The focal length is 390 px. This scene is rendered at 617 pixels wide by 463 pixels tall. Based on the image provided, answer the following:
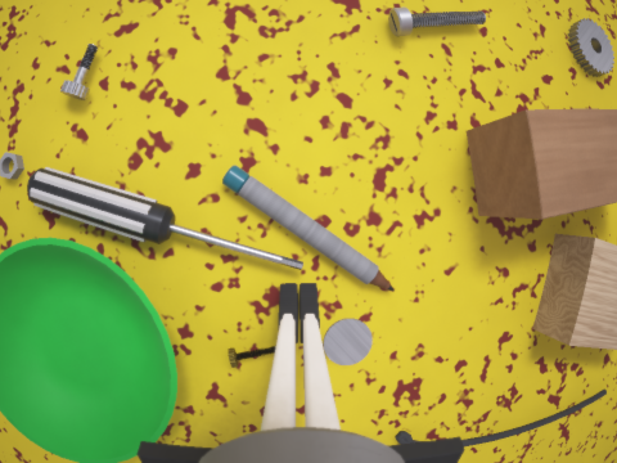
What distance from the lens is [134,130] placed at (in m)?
0.170

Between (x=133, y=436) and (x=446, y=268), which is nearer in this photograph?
(x=133, y=436)

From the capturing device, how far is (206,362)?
18.1cm

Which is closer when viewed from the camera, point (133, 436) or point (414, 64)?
point (133, 436)

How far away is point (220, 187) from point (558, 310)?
0.633 ft

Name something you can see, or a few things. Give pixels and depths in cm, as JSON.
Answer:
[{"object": "pen", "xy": [304, 226], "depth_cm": 17.3}, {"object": "bolt", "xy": [247, 354], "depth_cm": 17.8}, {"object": "bowl", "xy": [72, 351], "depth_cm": 16.9}, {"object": "screwdriver", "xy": [122, 212], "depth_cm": 15.5}, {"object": "coin", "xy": [347, 341], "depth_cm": 18.7}]

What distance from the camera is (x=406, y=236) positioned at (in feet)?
0.622

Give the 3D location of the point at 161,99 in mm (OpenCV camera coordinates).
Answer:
(-71, -64, 171)

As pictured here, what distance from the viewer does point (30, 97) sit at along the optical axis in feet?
0.529

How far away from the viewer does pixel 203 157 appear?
175 millimetres

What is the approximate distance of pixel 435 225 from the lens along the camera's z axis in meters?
0.191

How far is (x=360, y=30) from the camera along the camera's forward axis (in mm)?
180

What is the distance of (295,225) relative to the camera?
0.172m

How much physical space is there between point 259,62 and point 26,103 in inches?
5.02

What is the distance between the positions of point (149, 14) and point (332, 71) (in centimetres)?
9.9

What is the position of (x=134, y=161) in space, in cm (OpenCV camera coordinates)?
(-8.3, -3.4, 17.1)

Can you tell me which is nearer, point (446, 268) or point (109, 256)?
point (109, 256)

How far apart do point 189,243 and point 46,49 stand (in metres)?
0.135
